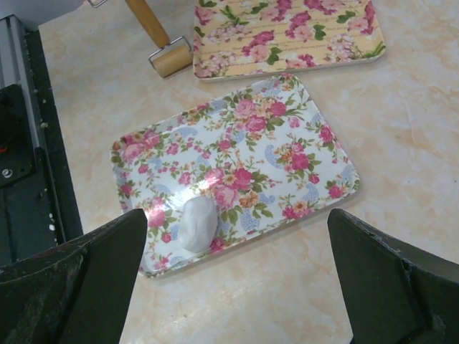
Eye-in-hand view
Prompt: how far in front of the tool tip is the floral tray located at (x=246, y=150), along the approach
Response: The gripper's remaining advance to be level with the floral tray located at (x=246, y=150) is 22.4cm.

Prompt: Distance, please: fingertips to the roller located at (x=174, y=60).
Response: Right now, the roller located at (x=174, y=60) is 41.9cm from the gripper tips.

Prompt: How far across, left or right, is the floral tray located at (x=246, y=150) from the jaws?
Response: Lining my fingers up with the floral tray located at (x=246, y=150) takes a sideways move of 0.6cm to the right.

